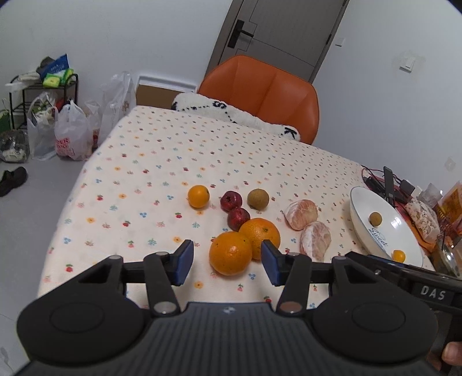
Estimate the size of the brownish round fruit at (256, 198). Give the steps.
Physical size ≈ 2.8 cm
Opposite edges: (247, 195), (268, 202)
Size in pixels = sqrt((268 - 247)^2 + (202 - 195)^2) = 22 px
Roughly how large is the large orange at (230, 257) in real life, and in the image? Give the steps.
Physical size ≈ 3.8 cm
Opposite edges: (230, 231), (230, 275)
Size in pixels = 275 - 231 = 44 px
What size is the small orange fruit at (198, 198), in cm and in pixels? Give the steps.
Physical size ≈ 2.5 cm
Opposite edges: (196, 185), (201, 207)
Size in pixels = sqrt((201 - 196)^2 + (207 - 185)^2) = 23 px
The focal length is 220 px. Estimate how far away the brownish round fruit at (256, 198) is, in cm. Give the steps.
Depth = focal length * physical size / size in pixels = 220 * 2.8 / 22 = 28.0 cm
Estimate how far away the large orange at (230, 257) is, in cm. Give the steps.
Depth = focal length * physical size / size in pixels = 220 * 3.8 / 44 = 19.0 cm
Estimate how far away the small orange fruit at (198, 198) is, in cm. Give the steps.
Depth = focal length * physical size / size in pixels = 220 * 2.5 / 23 = 23.9 cm
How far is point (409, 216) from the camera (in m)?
0.50
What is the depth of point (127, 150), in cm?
27.8
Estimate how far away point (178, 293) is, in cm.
16.0
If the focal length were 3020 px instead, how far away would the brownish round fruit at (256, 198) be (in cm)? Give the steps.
Depth = focal length * physical size / size in pixels = 3020 * 2.8 / 22 = 384.4 cm
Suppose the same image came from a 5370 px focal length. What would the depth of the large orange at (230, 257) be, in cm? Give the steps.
Depth = focal length * physical size / size in pixels = 5370 * 3.8 / 44 = 463.8 cm
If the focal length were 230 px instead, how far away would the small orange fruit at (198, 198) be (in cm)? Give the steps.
Depth = focal length * physical size / size in pixels = 230 * 2.5 / 23 = 25.0 cm
